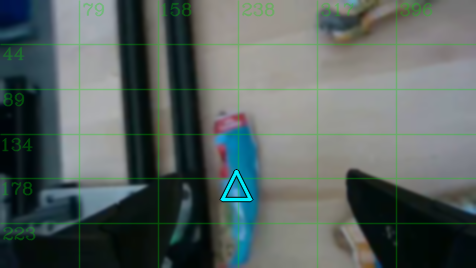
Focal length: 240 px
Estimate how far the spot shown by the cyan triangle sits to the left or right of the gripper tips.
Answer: 1.3 cm left
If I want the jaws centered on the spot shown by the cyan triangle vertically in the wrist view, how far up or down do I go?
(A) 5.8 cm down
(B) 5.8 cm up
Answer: A
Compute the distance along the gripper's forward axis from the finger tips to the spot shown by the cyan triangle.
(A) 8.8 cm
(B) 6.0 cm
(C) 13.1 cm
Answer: A
